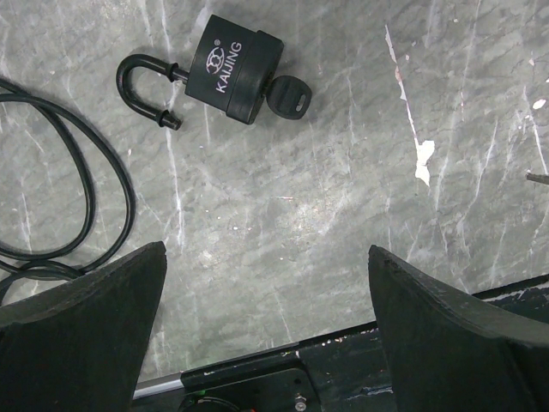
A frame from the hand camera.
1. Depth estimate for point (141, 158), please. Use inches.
Roughly 11.2 in.
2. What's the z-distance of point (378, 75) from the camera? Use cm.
Estimated at 25.1 cm.
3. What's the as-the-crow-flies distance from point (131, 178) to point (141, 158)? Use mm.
Best guess: 18 mm.
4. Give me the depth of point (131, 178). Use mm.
Point (131, 178) sits about 289 mm away.
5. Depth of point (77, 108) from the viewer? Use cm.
Looks like 27.5 cm.
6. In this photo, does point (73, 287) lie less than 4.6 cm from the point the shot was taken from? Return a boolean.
False
